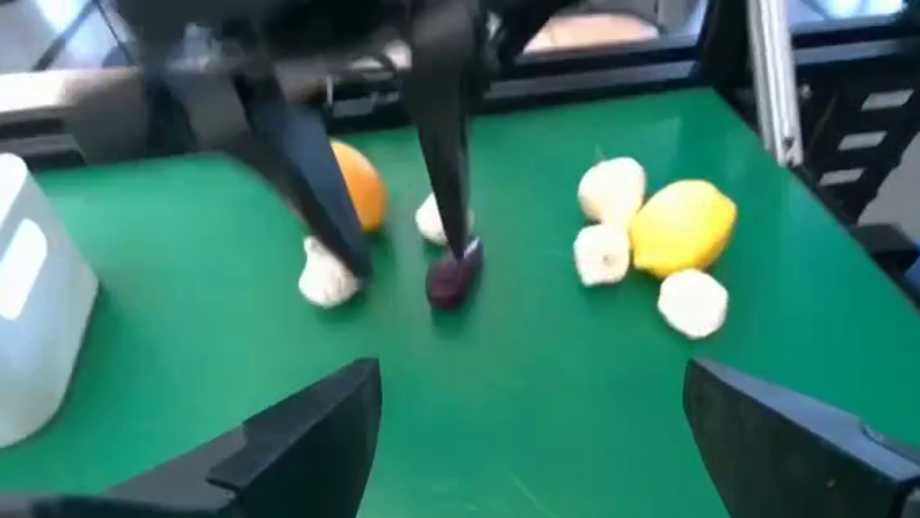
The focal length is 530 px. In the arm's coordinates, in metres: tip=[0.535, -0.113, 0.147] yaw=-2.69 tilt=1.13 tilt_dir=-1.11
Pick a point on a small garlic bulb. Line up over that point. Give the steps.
Small garlic bulb: pixel (329, 278)
Spot straight below the gripper: below the picture
Error right in the picture ~ -0.101 m
Error up in the picture ~ 0.149 m
Picture right, in the arm's axes = (cos(yaw), sin(yaw)) = (cos(-2.69), sin(-2.69)) = (-0.900, -0.436)
Picture up, in the arm's axes = (-sin(yaw), cos(yaw)) = (0.436, -0.900)
Move = error right * picture right + error up * picture up = -0.101 * (-0.900, -0.436) + 0.149 * (0.436, -0.900) = (0.156, -0.090) m
New position = tip + move = (0.535, -0.113) + (0.156, -0.090) = (0.691, -0.203) m
Length of the move = sqrt(0.156**2 + (-0.090)**2) = 0.180 m
Lined up to begin with (within 0.02 m)? 0.180 >= 0.02, so no
